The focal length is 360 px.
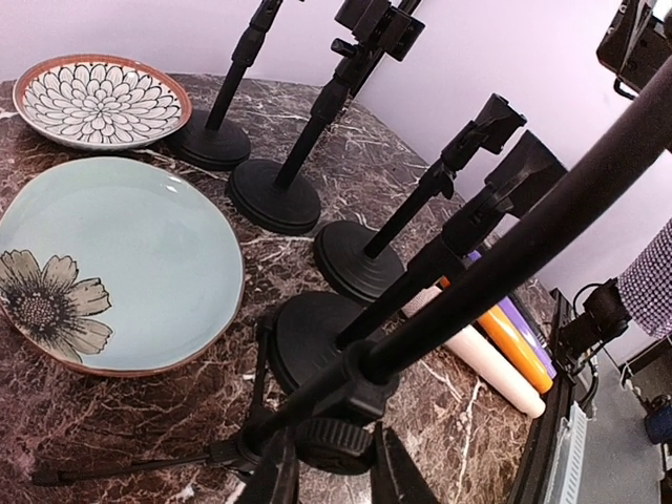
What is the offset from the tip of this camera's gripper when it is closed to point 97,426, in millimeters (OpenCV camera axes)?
(-137, 47, 72)

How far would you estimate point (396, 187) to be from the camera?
0.587 m

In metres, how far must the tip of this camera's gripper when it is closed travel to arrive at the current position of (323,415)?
0.010

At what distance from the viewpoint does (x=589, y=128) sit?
59.6 cm

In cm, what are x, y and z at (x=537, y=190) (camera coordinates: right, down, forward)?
(11.3, -3.4, 17.0)

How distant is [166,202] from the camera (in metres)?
0.291

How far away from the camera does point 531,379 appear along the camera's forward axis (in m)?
0.394

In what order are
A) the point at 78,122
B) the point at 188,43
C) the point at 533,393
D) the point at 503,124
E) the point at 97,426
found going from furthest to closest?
the point at 188,43
the point at 533,393
the point at 78,122
the point at 503,124
the point at 97,426

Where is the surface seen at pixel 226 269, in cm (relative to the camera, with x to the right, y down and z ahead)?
(-7.8, 1.2, 27.2)

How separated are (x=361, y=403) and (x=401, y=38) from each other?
27.7cm

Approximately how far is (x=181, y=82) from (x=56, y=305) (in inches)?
16.15

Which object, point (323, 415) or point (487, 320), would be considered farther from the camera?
point (487, 320)

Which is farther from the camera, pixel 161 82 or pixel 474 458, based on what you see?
pixel 161 82

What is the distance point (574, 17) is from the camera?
53.2cm

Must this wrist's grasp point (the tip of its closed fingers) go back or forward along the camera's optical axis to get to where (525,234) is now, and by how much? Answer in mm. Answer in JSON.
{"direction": "back", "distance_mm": 31}

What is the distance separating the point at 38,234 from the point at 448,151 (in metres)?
0.334

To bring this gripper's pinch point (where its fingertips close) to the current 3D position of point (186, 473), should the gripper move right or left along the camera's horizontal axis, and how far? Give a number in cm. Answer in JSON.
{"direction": "left", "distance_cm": 8.6}

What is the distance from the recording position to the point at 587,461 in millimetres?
362

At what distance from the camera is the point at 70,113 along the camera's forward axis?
0.296 metres

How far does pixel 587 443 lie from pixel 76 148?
752 mm

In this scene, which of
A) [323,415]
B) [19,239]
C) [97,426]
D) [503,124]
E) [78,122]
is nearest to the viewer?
[323,415]

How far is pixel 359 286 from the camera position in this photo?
34.6 cm

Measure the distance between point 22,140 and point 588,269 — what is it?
100.0 centimetres

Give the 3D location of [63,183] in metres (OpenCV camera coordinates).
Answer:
(-0.214, -0.057, 0.235)

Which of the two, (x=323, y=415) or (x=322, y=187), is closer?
(x=323, y=415)

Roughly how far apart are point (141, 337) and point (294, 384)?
110 mm

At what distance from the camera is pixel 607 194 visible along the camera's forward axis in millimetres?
50
